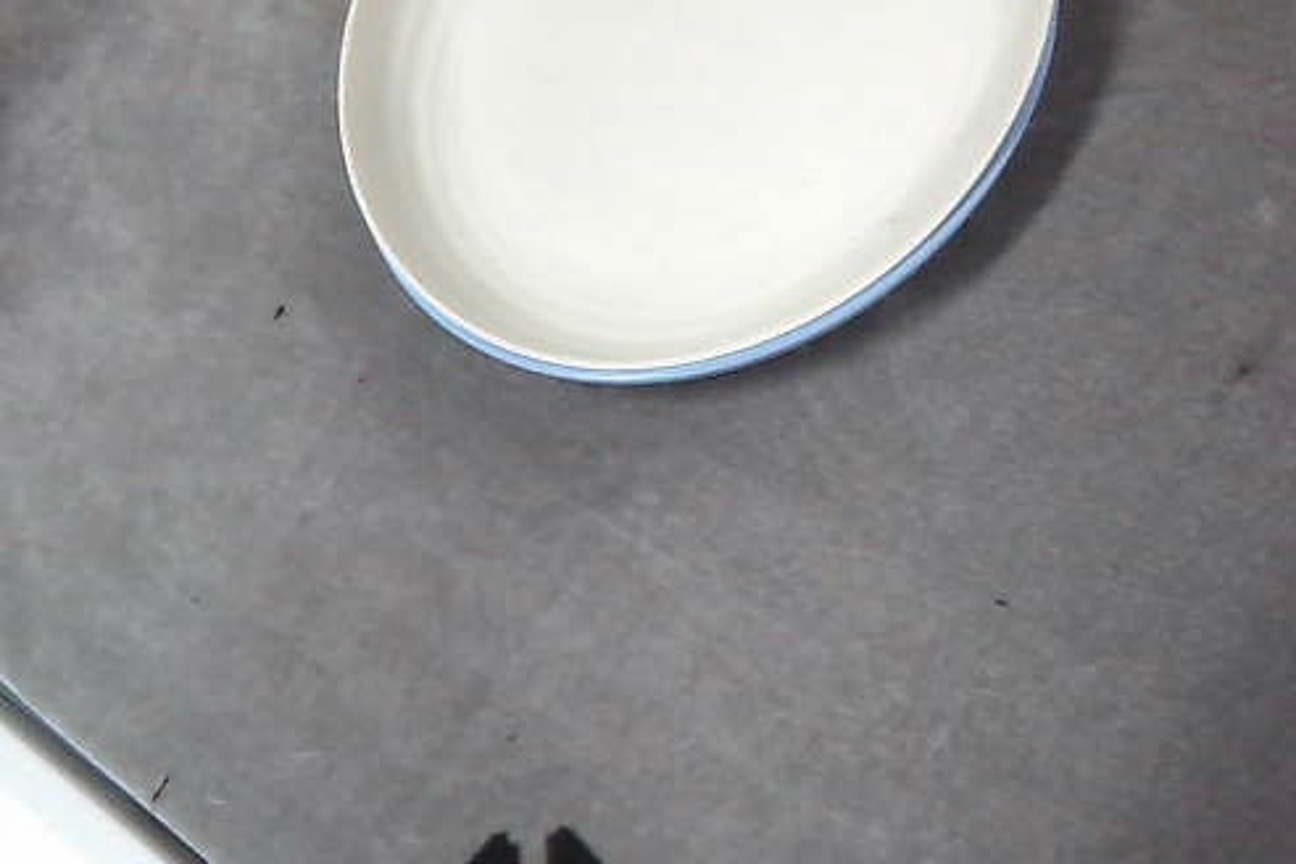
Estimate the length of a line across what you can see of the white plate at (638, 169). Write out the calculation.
Real size ≈ 18.9 cm
Edge pixels: (349, 169), (999, 169)
Size in the image = 999 − 349 = 650 px
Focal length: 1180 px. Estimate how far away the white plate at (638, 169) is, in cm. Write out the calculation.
Distance = focal length × real size ÷ size in the image = 1180 × 18.9 ÷ 650 = 34.3 cm
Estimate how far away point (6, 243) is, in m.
0.45
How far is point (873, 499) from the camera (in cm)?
30.9
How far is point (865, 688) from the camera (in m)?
0.30
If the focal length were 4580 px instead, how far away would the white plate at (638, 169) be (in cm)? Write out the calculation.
Distance = focal length × real size ÷ size in the image = 4580 × 18.9 ÷ 650 = 133.2 cm
